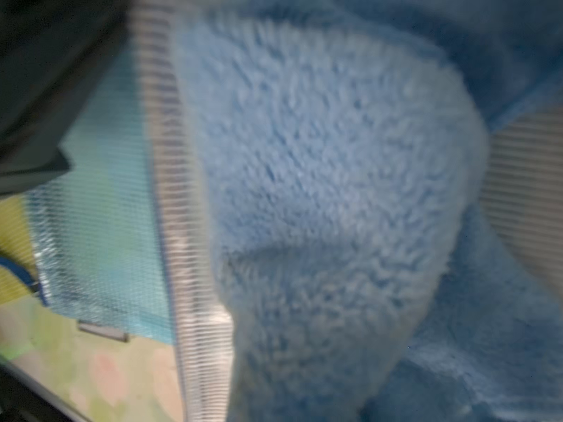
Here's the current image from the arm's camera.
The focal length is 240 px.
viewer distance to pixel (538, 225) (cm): 8
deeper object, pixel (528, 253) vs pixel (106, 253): pixel (106, 253)
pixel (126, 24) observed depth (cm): 7
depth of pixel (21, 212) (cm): 16
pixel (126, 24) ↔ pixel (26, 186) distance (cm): 6
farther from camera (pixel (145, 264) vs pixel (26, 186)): pixel (145, 264)
